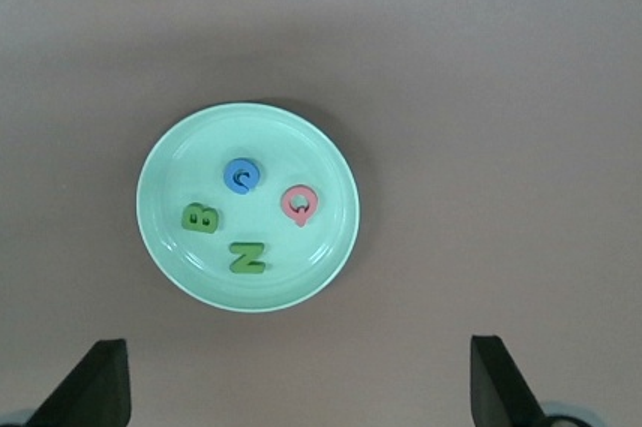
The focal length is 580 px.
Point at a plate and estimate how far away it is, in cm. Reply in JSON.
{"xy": [249, 209], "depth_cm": 53.9}
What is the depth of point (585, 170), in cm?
52.4
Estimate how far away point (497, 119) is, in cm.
51.5
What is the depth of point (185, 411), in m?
0.60
